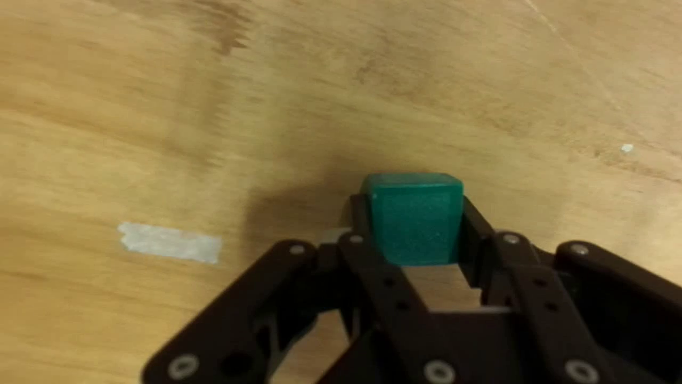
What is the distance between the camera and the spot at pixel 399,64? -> roughly 16.0 centimeters
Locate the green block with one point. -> 416,224
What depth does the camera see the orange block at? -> not in the image
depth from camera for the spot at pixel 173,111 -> roughly 15.6 centimeters
